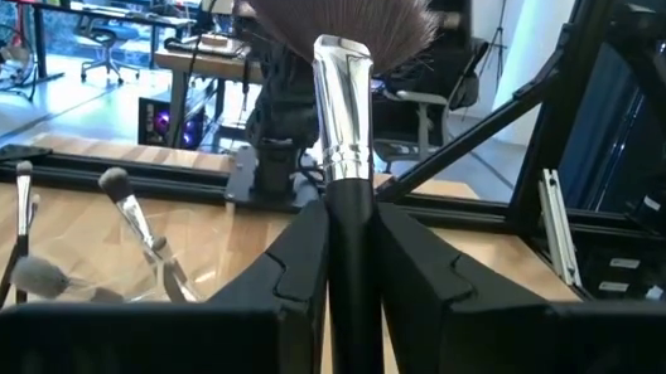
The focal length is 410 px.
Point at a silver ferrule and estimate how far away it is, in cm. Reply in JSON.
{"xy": [342, 63], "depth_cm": 11.4}
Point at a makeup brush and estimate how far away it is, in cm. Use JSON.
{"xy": [39, 278], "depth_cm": 22.9}
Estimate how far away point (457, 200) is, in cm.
63.5
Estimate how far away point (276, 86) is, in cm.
47.7
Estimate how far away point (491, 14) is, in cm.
399.8
